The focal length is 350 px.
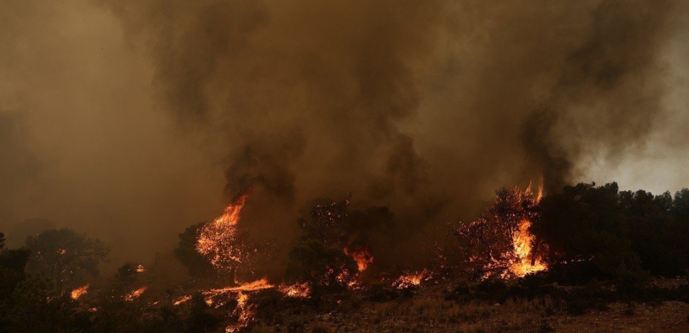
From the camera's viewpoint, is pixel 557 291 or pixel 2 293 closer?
pixel 2 293

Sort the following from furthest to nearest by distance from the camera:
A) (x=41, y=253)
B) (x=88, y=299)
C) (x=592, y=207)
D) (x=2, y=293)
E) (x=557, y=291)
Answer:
(x=41, y=253) > (x=88, y=299) > (x=592, y=207) > (x=557, y=291) > (x=2, y=293)

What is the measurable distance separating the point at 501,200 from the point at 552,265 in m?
11.9

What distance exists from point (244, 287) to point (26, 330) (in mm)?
35838

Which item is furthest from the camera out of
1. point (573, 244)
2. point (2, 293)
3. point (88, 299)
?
point (88, 299)

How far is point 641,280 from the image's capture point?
30.5 meters

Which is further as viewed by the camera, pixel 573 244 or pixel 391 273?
pixel 391 273

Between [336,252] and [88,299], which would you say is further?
[88,299]

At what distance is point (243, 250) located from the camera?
56.0 meters

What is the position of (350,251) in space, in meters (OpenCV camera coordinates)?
(0.99, 13.17, 54.28)

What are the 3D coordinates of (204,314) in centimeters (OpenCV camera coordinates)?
(-1310, 1385, 3306)

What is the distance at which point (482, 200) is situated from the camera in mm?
73562

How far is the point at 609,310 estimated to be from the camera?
2470 cm

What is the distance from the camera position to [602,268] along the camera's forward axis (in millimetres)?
33438

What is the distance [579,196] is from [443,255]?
2106 cm

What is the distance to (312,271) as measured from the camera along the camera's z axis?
4019 centimetres

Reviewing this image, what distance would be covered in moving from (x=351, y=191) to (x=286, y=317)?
41162 mm

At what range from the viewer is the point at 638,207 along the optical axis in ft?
234

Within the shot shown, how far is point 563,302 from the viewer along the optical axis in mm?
26766

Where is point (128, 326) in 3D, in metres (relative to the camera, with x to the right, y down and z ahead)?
(-15.55, 11.56, 25.39)

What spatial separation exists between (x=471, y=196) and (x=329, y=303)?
161 ft

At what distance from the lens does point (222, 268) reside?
5450 centimetres

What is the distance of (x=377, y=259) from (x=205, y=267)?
2983 centimetres
